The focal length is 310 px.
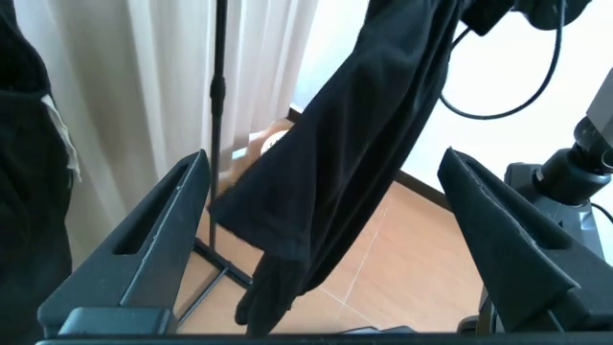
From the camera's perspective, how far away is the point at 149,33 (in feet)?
2.49

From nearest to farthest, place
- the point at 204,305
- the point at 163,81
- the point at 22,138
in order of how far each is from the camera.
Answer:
the point at 22,138 < the point at 163,81 < the point at 204,305

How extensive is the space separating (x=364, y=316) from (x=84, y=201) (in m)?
1.07

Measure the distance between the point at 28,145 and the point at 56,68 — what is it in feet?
1.30

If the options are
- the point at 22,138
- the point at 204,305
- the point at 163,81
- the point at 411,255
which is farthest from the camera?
the point at 411,255

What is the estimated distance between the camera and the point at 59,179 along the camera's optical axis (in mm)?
420

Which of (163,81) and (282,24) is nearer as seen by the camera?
(163,81)

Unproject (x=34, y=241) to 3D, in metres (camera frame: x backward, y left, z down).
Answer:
(-0.345, 0.297, 0.076)

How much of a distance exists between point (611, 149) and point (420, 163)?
1.21 metres

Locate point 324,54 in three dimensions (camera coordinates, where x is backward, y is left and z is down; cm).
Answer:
(-162.3, -11.0, -61.4)

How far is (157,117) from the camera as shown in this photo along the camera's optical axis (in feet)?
3.14

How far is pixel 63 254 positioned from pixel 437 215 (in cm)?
167.0

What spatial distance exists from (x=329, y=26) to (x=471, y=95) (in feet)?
2.42

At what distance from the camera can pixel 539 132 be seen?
129.7 cm

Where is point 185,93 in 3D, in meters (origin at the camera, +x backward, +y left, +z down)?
(-1.012, 0.381, -0.256)

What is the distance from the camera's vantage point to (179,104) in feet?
3.39

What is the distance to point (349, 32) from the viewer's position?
4.884ft

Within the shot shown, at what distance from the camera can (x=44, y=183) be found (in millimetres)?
377

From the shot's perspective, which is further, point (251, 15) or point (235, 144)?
point (235, 144)

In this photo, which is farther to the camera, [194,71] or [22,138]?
[194,71]

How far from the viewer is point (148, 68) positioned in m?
0.80

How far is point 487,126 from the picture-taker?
4.590ft

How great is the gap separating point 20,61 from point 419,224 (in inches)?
64.62
